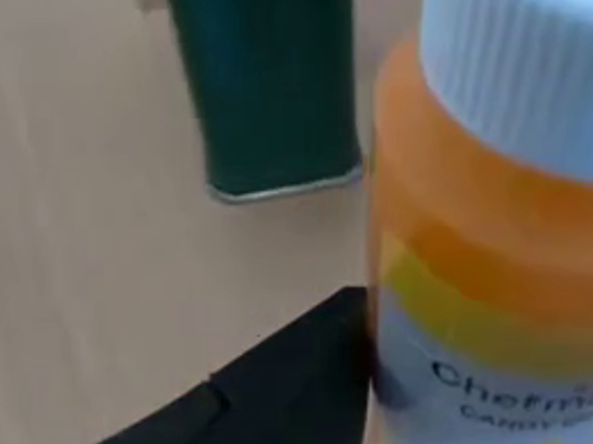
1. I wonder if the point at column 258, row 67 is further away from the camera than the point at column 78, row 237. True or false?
false
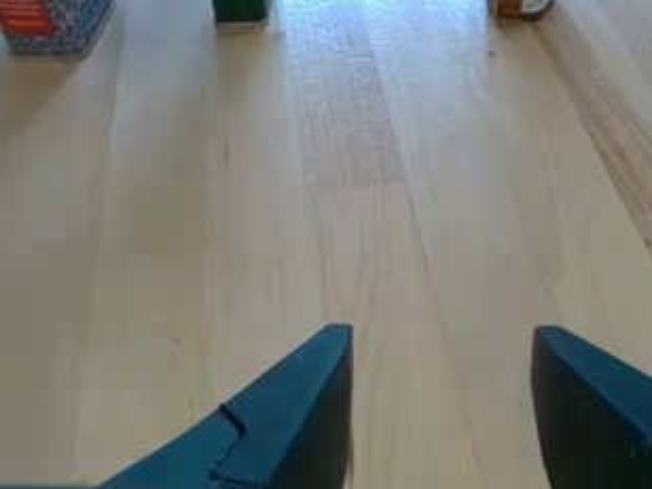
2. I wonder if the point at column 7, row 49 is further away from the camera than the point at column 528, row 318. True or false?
true
